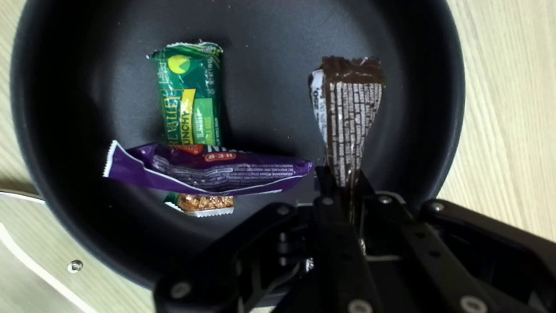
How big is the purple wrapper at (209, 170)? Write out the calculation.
Real span ≈ 13.9 cm
Opposite edges: (106, 164), (303, 176)
Span in the image = √((303 − 106)² + (176 − 164)²) = 197 px
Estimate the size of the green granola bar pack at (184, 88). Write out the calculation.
Real span ≈ 7.1 cm
Opposite edges: (184, 144), (185, 43)
Span in the image = √((185 − 184)² + (144 − 43)²) = 101 px
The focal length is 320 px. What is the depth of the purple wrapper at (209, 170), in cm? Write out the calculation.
Distance from the camera = focal length × real span ÷ span in the image = 320 × 13.9 ÷ 197 = 22.6 cm
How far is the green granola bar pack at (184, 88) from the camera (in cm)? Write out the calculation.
Distance from the camera = focal length × real span ÷ span in the image = 320 × 7.1 ÷ 101 = 22.5 cm
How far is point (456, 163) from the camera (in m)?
0.293
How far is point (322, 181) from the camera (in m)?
0.143
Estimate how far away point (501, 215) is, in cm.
31.8
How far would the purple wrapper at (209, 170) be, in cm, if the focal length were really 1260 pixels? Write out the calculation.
Distance from the camera = focal length × real span ÷ span in the image = 1260 × 13.9 ÷ 197 = 88.9 cm
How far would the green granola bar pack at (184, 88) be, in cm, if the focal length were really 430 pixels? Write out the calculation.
Distance from the camera = focal length × real span ÷ span in the image = 430 × 7.1 ÷ 101 = 30.2 cm
